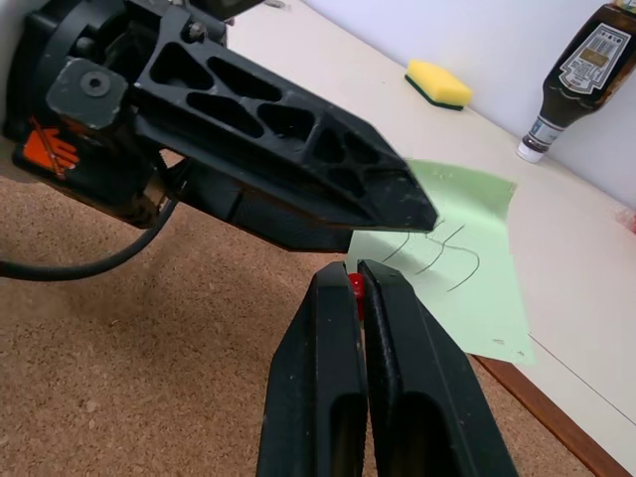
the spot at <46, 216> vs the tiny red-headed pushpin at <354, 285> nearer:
the tiny red-headed pushpin at <354, 285>
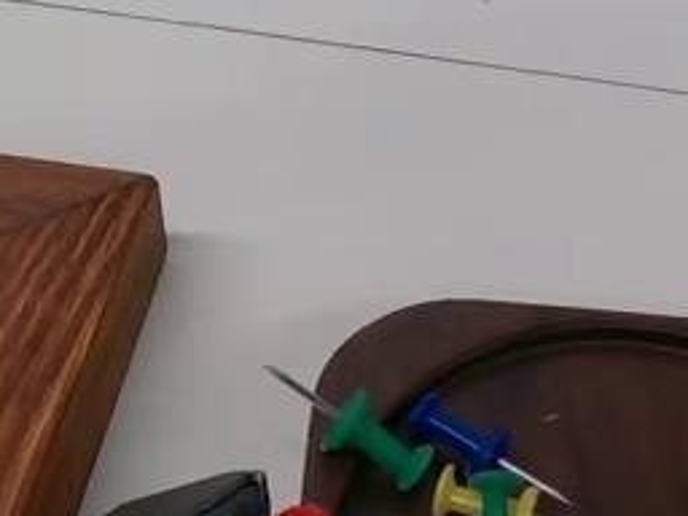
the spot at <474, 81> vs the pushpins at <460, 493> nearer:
the pushpins at <460, 493>
